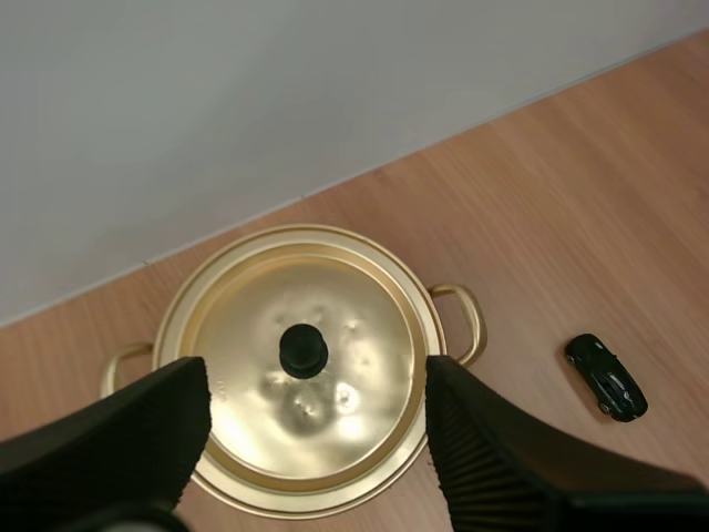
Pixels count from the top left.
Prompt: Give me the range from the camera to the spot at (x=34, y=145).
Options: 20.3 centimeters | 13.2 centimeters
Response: 20.3 centimeters

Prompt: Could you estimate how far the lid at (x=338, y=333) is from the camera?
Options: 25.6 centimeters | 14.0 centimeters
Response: 25.6 centimeters

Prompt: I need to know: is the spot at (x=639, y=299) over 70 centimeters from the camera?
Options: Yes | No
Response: No

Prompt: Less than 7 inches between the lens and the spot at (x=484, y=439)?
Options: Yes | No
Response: Yes

